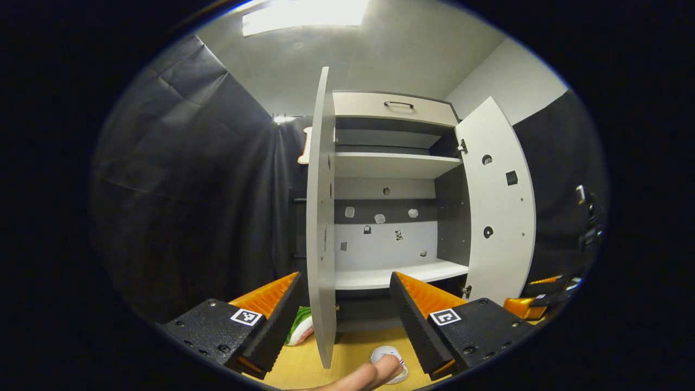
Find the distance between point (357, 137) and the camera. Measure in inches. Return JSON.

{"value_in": 27.7}

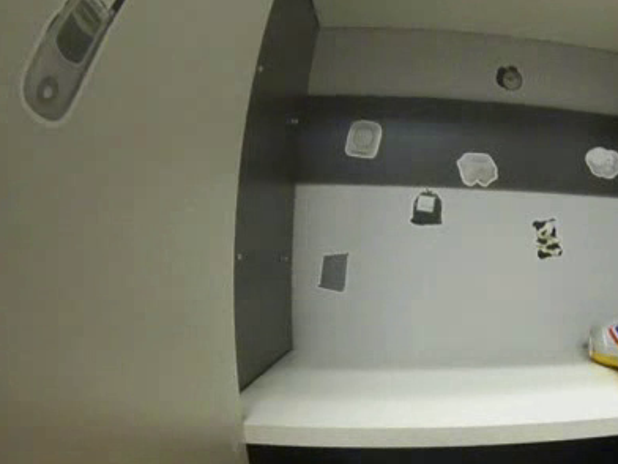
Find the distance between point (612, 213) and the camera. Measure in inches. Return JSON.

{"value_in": 20.0}

